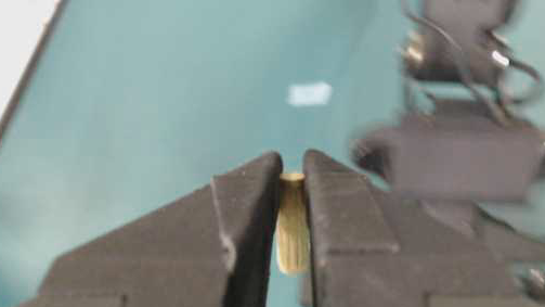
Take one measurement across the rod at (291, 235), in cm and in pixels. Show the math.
Actual size ≈ 2.1 cm
Endpoints: (290, 173), (293, 274)
Size in the image = sqrt((293 - 290)^2 + (274 - 173)^2) = 101 px
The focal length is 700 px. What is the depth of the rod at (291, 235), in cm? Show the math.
Distance from the camera = focal length * actual size / size in the image = 700 * 2.1 / 101 = 14.6 cm
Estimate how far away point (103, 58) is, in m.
0.560
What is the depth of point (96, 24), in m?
0.584
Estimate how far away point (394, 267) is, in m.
0.087
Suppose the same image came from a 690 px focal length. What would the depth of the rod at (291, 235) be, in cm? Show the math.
Distance from the camera = focal length * actual size / size in the image = 690 * 2.1 / 101 = 14.3 cm
